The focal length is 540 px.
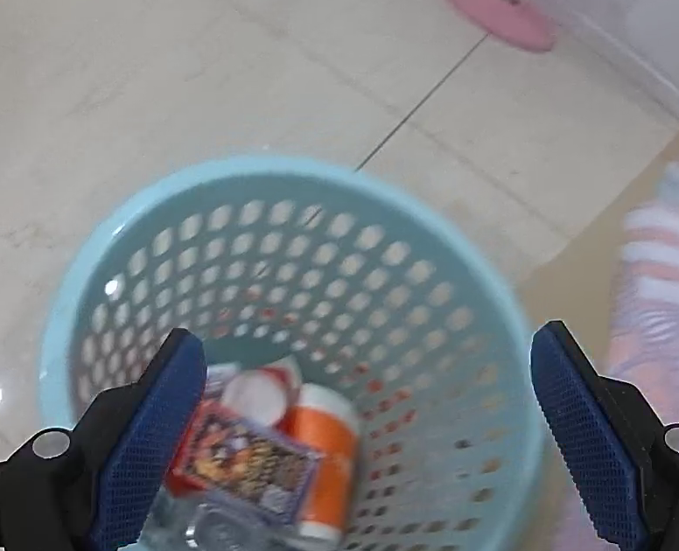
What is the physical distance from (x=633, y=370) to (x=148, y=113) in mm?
714

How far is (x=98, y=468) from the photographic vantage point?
78 mm

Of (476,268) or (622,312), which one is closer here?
(622,312)

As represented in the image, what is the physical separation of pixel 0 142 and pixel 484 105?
89.5 centimetres

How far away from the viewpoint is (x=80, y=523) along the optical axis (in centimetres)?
6.8

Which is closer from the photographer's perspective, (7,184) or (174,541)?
(174,541)

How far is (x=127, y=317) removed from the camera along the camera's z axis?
313 mm

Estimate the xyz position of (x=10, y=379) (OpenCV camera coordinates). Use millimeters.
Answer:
(-351, 123, 495)

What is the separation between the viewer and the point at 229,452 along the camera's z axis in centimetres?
35.9

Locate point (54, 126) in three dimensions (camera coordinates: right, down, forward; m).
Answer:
(-0.407, -0.196, 0.667)

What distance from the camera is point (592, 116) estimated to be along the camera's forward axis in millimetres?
1200

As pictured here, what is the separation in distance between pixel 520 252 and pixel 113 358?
2.289 ft

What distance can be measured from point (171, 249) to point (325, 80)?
68.4 centimetres

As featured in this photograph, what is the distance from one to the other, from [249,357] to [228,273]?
0.118m

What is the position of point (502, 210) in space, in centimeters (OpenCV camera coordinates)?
(27.8, -10.7, 88.8)

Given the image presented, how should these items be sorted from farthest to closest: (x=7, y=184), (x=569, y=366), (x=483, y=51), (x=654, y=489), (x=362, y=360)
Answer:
1. (x=483, y=51)
2. (x=7, y=184)
3. (x=362, y=360)
4. (x=569, y=366)
5. (x=654, y=489)

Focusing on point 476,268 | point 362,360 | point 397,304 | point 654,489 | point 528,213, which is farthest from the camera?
point 528,213

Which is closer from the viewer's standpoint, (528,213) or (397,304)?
(397,304)

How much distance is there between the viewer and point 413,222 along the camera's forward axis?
34.1 centimetres

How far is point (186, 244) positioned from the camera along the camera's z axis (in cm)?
32.5

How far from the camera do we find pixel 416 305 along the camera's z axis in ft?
1.227

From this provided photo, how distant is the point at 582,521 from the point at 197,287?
28.6 cm

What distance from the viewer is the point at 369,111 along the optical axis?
2.978 feet
